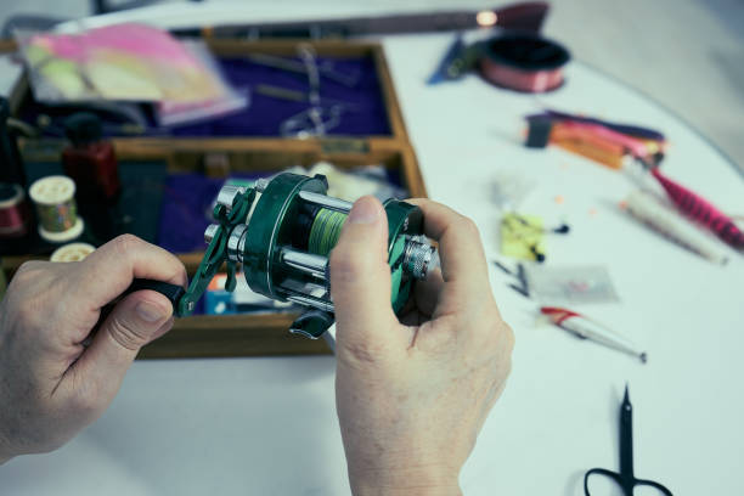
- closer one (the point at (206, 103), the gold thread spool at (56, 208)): the gold thread spool at (56, 208)
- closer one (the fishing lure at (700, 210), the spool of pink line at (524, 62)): the fishing lure
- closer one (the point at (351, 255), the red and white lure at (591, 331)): the point at (351, 255)
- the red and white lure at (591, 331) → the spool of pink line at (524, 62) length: 355 millimeters
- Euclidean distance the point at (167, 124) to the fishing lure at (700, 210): 446 millimeters
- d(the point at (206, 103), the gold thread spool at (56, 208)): 210 millimeters
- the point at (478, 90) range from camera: 832 millimeters
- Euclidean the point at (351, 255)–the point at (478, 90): 453 millimeters
